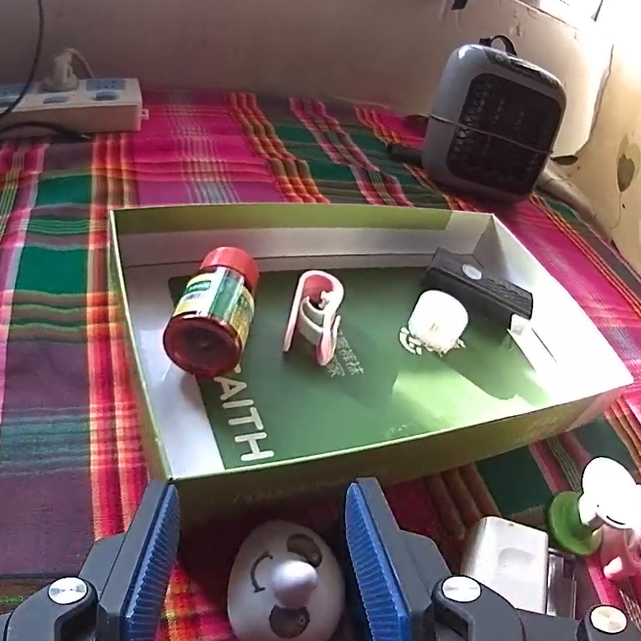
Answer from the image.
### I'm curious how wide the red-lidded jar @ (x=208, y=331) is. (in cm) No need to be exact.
3

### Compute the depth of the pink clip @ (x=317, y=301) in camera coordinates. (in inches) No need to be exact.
9

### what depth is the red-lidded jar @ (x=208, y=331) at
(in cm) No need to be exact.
19

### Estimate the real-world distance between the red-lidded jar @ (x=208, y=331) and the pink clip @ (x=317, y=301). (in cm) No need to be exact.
7

